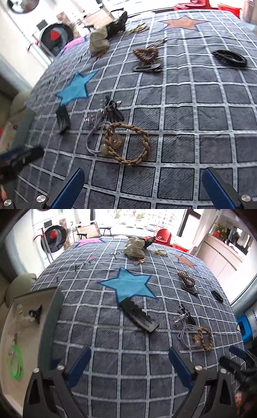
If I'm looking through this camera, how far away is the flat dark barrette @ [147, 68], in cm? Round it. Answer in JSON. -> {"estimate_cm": 24}
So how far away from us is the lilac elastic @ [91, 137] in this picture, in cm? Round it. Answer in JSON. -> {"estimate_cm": 20}
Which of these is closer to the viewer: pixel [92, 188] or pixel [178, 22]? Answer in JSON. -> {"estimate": "pixel [92, 188]"}
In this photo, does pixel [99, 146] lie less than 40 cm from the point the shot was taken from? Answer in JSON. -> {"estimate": true}
